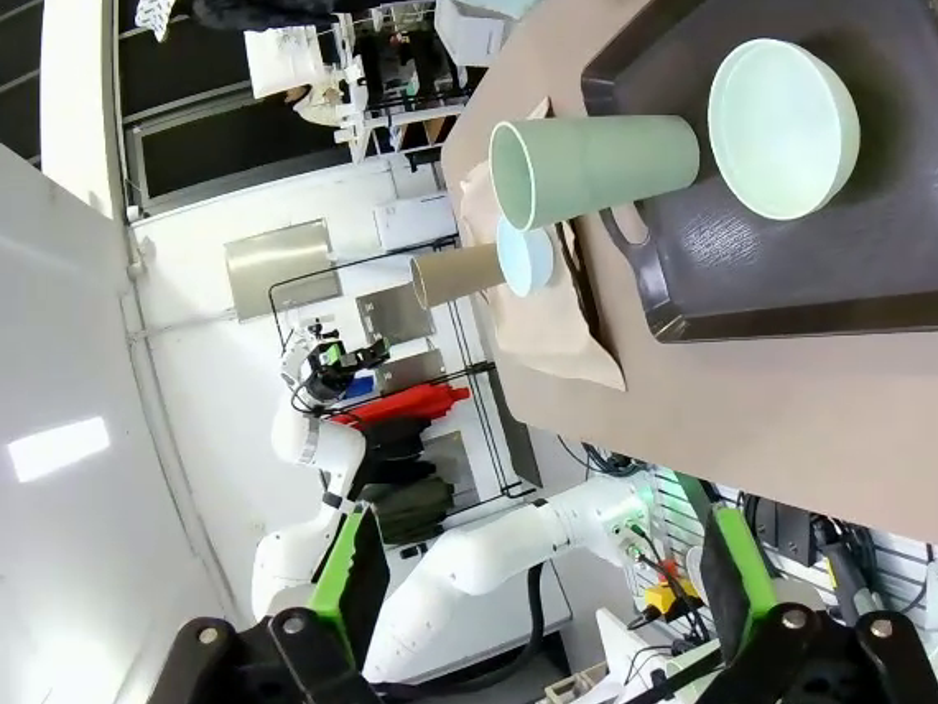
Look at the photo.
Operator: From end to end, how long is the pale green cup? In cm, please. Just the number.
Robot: 17.6
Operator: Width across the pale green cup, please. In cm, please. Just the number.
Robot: 7.3
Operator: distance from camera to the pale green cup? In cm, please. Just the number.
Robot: 42.8
